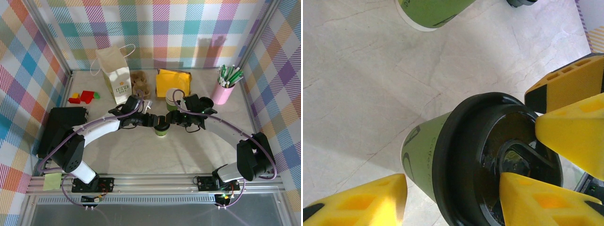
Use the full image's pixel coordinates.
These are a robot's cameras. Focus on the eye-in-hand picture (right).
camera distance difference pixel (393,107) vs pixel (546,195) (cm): 11.9
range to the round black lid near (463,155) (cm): 9.1
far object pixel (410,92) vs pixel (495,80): pixel (495,80)
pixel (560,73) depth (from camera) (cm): 15.2
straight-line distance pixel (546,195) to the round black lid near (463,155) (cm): 3.9
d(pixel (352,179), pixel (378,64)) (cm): 11.1
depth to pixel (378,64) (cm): 18.5
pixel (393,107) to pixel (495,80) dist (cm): 15.6
